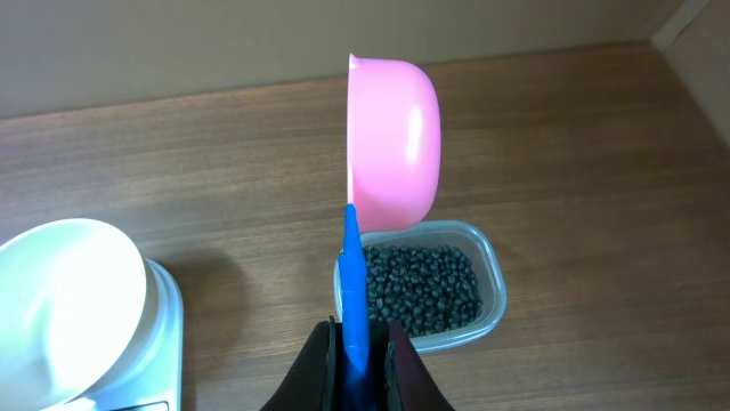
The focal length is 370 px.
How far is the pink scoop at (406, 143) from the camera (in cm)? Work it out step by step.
True size ≈ 3.3 cm
Edge pixels: (347, 143), (439, 143)
Apparent size = 439 - 347 = 92 px
Distance = focal length × true size / apparent size = 370 × 3.3 / 92 = 13.3 cm
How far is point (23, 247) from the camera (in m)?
0.344
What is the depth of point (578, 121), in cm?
53.3
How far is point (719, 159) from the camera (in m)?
0.506
